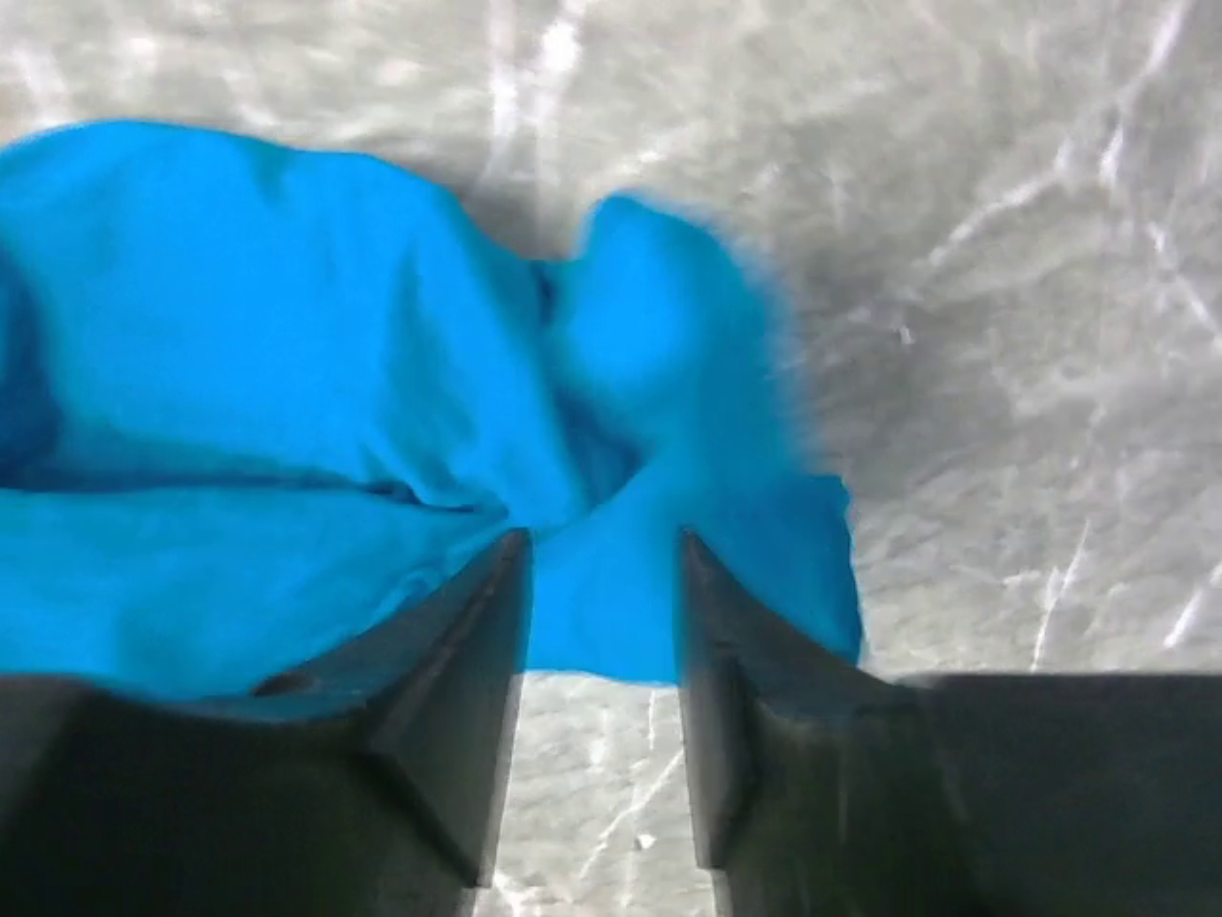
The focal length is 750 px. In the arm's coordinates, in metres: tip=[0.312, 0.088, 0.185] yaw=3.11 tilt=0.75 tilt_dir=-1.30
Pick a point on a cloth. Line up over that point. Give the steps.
Cloth: pixel (291, 390)
Spot straight below the gripper: (719, 444)
Offset right in the image ≈ -0.197 m
Offset up in the image ≈ 0.016 m
Image right, in the arm's axes = (cos(yaw), sin(yaw)) = (cos(3.11), sin(3.11)) = (-1.000, 0.032)
Image up, in the arm's axes = (-sin(yaw), cos(yaw)) = (-0.032, -1.000)
Move = offset right × image right + offset up × image up = -0.197 × (-1.000, 0.032) + 0.016 × (-0.032, -1.000) = (0.196, -0.022) m
Target = tip + move = (0.312, 0.088) + (0.196, -0.022) = (0.508, 0.066) m
Distance to move = √(0.196² + (-0.022)²) = 0.197 m
Lined up to begin with (within 0.02 m)? 0.197 ≥ 0.02, so no
